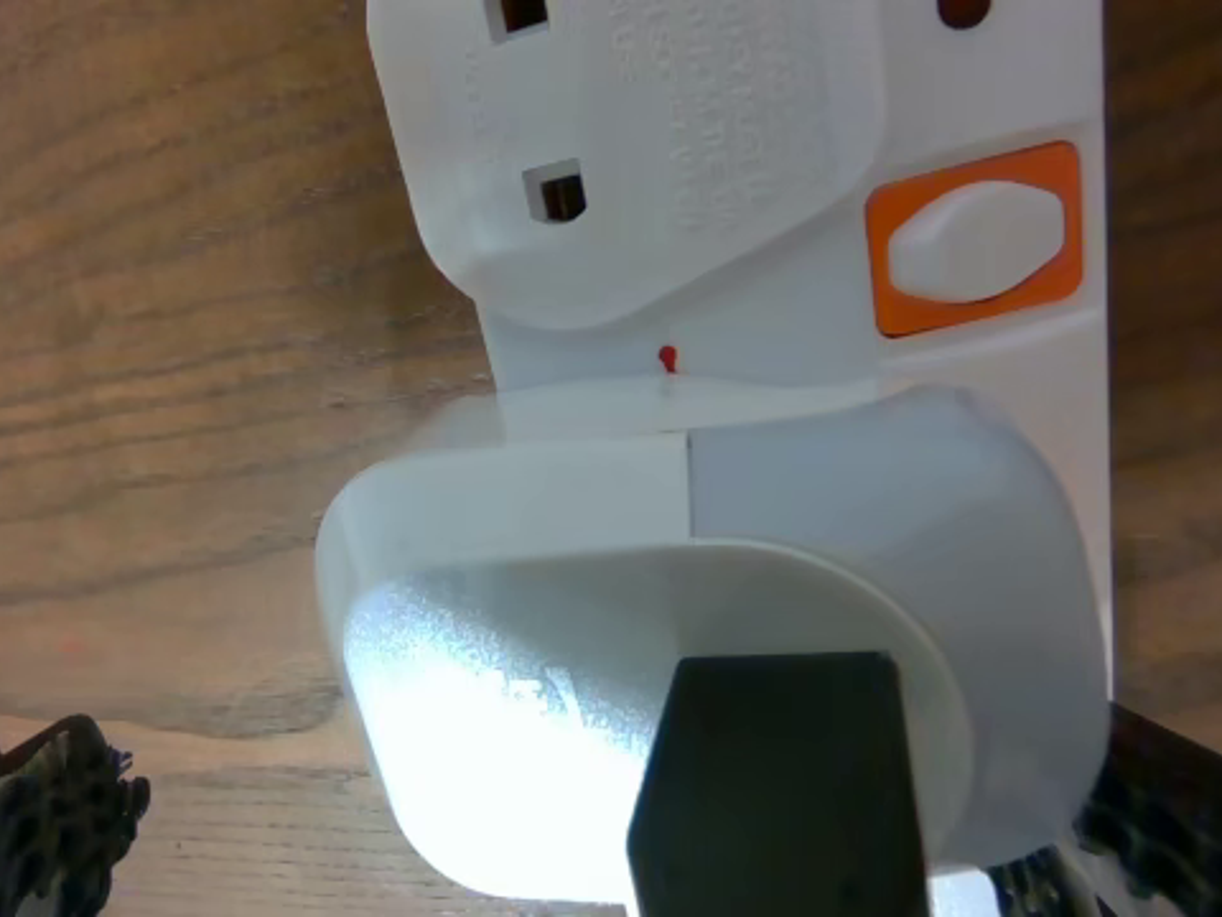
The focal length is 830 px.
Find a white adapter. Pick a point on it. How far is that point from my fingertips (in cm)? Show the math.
Where the fingertips would meet: pixel (496, 758), depth ≈ 9.5 cm
White adapter: pixel (757, 194), depth ≈ 7.8 cm
Forward = object depth - fingertip depth = 7.8 - 9.5 = -1.7 cm
Right of the fingertips ≈ 2.5 cm
Down from the fingertips ≈ -5.9 cm
Distance = √(forward² + right² + down²) = √((-1.7)² + 2.5² + (-5.9)²) = 6.6 cm
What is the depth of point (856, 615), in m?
0.06
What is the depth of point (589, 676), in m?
0.07
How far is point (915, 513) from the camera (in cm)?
6.1
